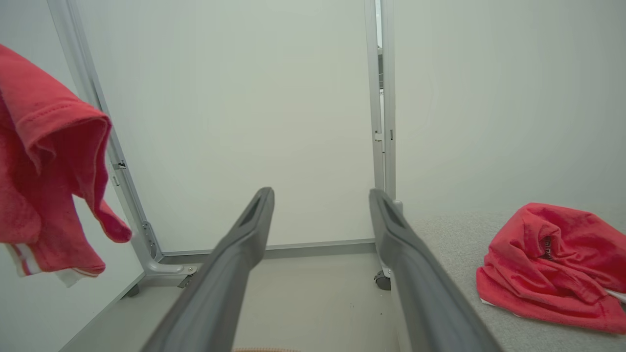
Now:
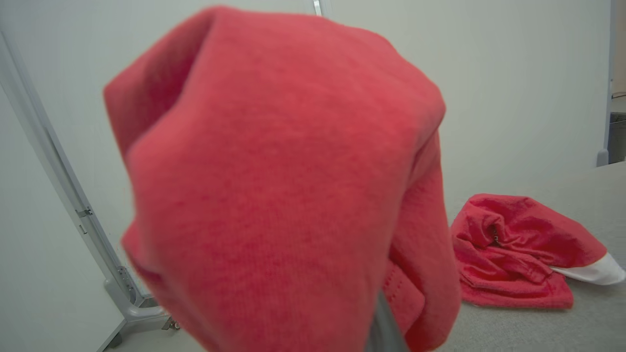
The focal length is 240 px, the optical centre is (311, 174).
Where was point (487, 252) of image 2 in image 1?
[538, 263]
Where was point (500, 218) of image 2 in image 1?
[558, 230]
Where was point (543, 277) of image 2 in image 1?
[596, 298]
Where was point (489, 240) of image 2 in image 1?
[541, 252]
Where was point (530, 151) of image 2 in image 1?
[577, 169]
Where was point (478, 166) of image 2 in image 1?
[518, 178]
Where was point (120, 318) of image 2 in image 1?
[140, 270]
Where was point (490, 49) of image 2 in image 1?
[555, 54]
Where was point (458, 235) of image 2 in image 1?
[512, 242]
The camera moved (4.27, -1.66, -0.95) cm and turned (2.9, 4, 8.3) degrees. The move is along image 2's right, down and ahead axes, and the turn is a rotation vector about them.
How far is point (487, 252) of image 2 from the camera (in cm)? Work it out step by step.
In image 1: (538, 263)
Lens distortion: too large to triangulate
Depth ≈ 30.2 cm
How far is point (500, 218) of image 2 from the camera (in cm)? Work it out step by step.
In image 1: (558, 230)
Lens distortion: too large to triangulate
Depth ≈ 30.8 cm
